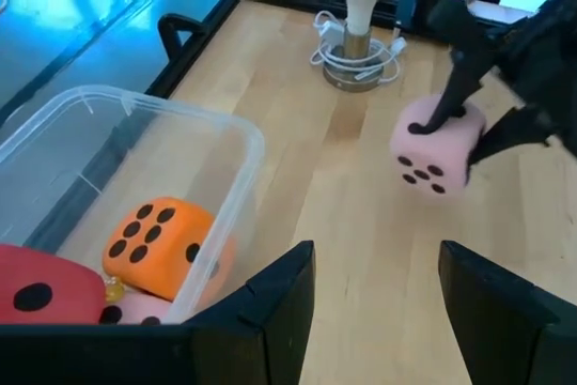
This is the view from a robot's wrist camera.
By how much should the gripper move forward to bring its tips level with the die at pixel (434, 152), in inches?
9.8 inches
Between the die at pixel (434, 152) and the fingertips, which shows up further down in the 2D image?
The fingertips
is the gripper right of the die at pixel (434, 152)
No
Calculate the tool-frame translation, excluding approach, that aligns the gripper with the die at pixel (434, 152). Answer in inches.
3.3 inches right and 0.9 inches down
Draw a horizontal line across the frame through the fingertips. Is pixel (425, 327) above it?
No
